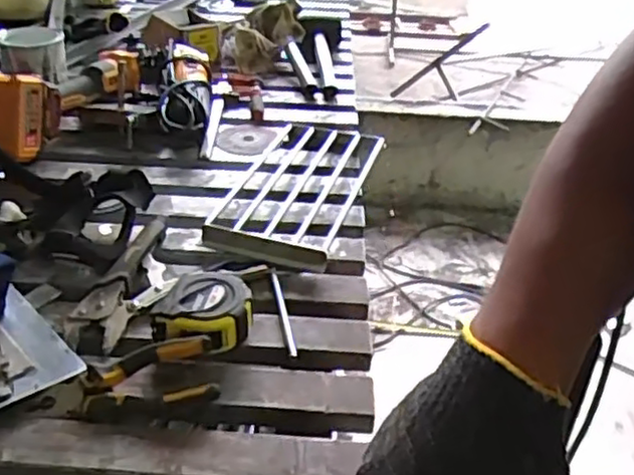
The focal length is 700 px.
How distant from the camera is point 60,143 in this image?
3.165ft

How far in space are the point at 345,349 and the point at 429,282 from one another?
1.566 meters

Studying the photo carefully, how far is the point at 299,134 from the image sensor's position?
3.454 ft

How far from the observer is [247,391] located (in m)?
0.626

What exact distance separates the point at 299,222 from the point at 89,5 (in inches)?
37.31

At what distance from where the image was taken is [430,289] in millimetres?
2189

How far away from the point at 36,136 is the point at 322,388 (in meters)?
0.553

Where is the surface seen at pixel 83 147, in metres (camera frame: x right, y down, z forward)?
(-0.332, -0.129, 0.977)

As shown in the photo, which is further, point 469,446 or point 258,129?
point 258,129

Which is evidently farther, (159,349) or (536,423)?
(159,349)

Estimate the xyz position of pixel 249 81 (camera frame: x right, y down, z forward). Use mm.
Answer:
(-117, -270, 1202)

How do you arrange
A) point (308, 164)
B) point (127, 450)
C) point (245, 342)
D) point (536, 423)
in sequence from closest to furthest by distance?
1. point (536, 423)
2. point (127, 450)
3. point (245, 342)
4. point (308, 164)

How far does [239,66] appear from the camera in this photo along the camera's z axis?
1.240 metres

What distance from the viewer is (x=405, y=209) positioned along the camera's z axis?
254.5 cm

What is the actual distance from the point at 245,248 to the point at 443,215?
5.878ft

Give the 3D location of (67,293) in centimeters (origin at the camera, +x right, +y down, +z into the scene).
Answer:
(-26.0, 5.9, 71.9)

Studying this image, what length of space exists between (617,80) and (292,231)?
19.73 inches

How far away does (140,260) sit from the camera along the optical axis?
74.5cm

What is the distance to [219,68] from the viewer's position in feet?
4.187

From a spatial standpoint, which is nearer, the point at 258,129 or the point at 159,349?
the point at 159,349

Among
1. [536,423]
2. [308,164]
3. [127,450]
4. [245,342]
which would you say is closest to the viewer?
[536,423]

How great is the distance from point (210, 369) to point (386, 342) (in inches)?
54.06

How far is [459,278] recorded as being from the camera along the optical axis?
2.239 meters
